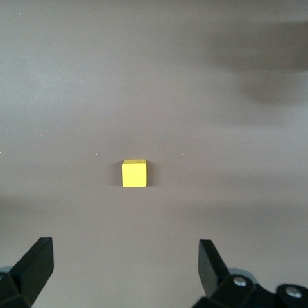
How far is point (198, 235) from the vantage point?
0.58 meters

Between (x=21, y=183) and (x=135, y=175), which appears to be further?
(x=21, y=183)

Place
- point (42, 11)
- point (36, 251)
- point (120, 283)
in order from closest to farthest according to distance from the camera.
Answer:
point (36, 251)
point (42, 11)
point (120, 283)

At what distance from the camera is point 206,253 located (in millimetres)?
130

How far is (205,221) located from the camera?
0.58m

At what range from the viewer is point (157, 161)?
0.56 meters

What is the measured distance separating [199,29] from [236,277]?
513mm

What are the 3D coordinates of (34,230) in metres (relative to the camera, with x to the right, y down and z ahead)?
(-0.287, 0.184, 0.581)

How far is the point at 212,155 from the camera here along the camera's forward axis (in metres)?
0.55

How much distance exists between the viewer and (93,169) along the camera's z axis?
558mm

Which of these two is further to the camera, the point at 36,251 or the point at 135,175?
the point at 135,175

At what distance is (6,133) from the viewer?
21.43 inches

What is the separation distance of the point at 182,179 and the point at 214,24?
33.1 centimetres

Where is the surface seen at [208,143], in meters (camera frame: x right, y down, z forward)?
(0.120, -0.023, 0.549)

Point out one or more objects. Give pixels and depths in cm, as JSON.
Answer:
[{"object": "small bright yellow cube", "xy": [134, 173], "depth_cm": 50.9}]

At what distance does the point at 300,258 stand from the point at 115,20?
67.9 centimetres

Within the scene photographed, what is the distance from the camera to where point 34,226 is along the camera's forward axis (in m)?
0.58

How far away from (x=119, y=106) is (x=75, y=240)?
0.33 metres
